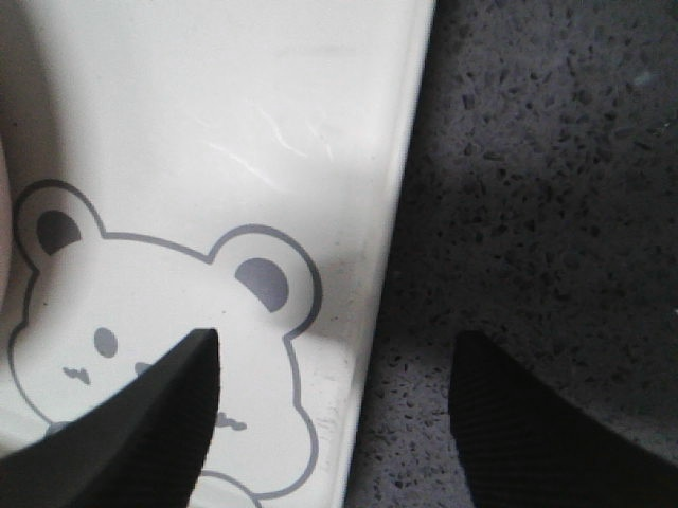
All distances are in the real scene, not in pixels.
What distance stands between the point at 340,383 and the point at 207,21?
0.106 meters

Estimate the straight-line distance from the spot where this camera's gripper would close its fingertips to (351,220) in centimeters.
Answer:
4.0

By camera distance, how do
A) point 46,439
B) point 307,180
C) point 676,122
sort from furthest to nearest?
point 307,180
point 676,122
point 46,439

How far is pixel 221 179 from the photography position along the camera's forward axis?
0.148 meters

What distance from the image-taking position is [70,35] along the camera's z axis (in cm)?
14.9

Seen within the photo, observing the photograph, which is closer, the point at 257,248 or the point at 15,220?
the point at 257,248

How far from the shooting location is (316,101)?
0.134 m

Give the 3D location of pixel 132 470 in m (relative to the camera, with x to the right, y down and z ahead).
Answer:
(-0.028, 0.031, 0.071)

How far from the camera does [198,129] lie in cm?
14.6

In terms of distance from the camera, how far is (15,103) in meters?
0.160

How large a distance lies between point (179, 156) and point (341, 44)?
56 mm

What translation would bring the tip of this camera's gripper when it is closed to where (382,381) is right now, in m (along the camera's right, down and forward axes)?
(0.013, 0.012, 0.034)

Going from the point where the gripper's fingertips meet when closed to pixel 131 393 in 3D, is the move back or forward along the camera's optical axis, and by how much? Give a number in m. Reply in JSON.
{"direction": "back", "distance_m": 0.034}

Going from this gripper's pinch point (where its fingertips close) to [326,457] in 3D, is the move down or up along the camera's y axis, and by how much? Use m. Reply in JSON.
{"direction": "down", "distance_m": 0.036}

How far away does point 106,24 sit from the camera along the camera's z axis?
145 millimetres

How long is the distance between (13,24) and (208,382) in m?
0.124

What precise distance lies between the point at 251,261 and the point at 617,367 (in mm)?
100

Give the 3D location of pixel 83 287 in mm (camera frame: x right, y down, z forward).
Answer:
(-83, 16, 171)

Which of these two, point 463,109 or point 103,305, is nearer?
point 463,109

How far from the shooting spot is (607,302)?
129 mm

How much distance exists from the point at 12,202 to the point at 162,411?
0.123m

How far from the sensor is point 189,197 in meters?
0.152

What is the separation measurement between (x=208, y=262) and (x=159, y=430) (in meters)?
0.079

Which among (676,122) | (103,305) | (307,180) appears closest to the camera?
(676,122)

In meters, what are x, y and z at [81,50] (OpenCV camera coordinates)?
(-0.073, -0.054, 0.149)

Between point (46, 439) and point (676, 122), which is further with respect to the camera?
point (676, 122)

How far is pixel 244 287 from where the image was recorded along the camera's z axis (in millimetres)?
155
